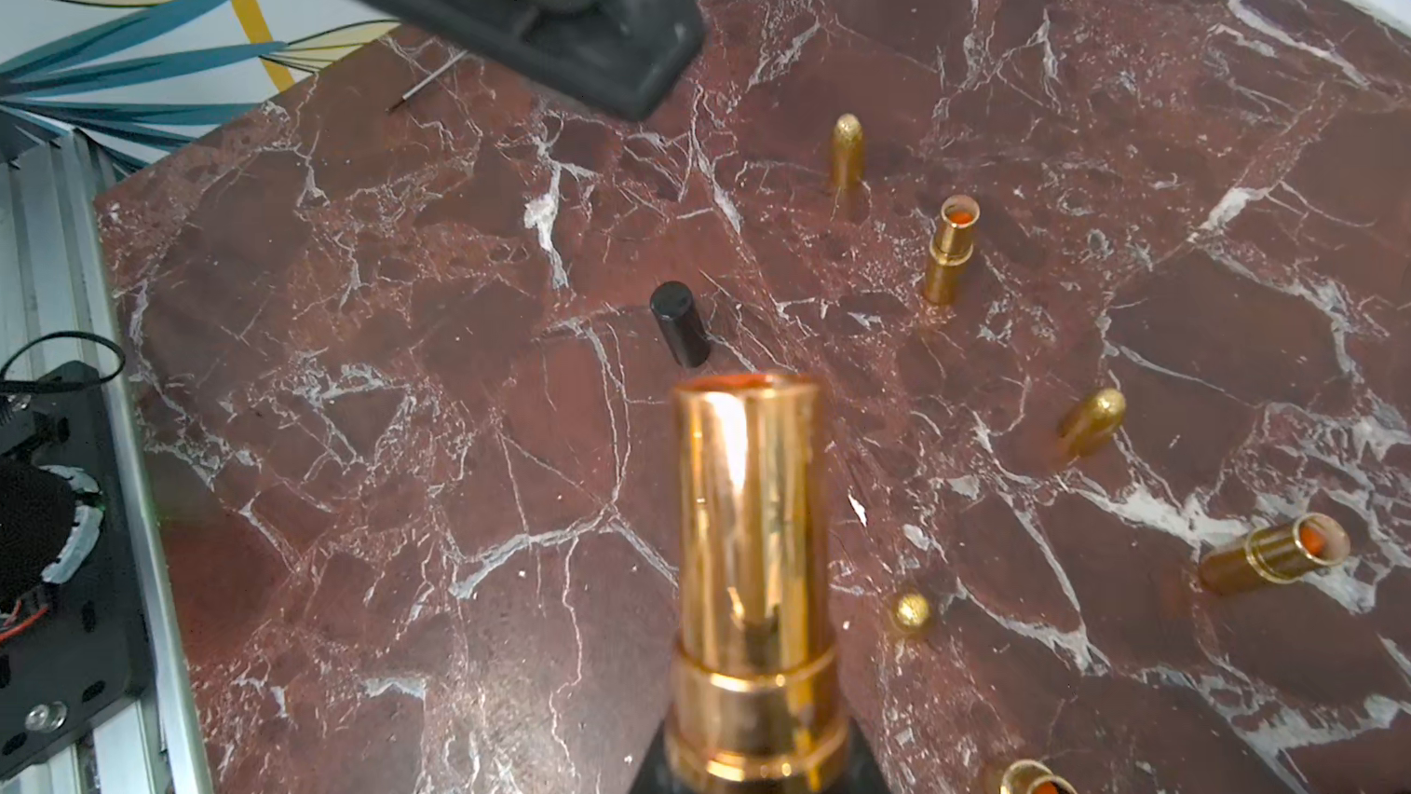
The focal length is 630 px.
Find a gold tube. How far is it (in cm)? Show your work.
Location: (1274, 554)
Endpoints: (1199, 579), (1345, 533)
Size in the image = sqrt((1345 - 1199)**2 + (579 - 533)**2) = 153 px
Real size ~ 5.6 cm
Distance from the camera = focal length * real size / size in the image = 630 * 5.6 / 153 = 23.1 cm
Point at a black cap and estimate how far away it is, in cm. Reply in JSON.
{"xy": [671, 301], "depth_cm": 29.0}
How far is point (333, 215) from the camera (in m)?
0.401
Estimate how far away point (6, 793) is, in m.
0.279
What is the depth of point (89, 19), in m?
0.428
